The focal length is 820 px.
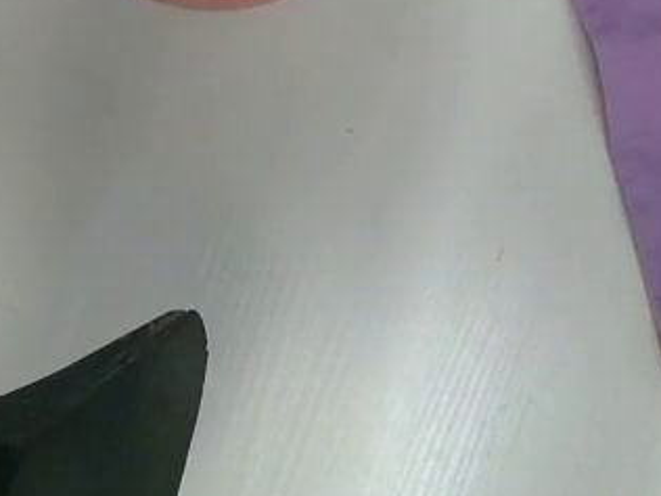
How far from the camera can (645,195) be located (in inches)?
14.25

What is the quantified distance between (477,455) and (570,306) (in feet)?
0.255

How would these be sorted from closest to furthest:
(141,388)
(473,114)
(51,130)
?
(141,388)
(51,130)
(473,114)

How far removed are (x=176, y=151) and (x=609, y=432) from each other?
9.04 inches

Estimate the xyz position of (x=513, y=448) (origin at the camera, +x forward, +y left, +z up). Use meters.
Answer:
(0.362, -0.082, -0.090)

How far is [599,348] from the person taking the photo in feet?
1.196

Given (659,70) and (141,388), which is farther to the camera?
(659,70)

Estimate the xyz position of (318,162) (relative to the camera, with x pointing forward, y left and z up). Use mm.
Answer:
(336, 4, 35)

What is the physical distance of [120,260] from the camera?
0.329m

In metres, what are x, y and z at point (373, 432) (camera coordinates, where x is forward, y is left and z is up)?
(0.350, -0.019, -0.078)

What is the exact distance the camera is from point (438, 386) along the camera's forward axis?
353 millimetres

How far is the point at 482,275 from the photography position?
1.155 ft

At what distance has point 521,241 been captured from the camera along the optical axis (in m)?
0.354

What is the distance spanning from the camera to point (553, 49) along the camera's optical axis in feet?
1.149

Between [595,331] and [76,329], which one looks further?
[595,331]

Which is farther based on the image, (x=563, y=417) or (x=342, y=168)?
(x=563, y=417)

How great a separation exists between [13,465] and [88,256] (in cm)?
24.5

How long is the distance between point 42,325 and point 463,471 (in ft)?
0.603

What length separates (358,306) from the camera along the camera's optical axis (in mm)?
344

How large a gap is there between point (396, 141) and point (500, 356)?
0.106 m

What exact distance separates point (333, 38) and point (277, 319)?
0.117m

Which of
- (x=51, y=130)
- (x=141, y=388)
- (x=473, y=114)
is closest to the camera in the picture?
(x=141, y=388)

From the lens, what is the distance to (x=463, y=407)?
356 mm
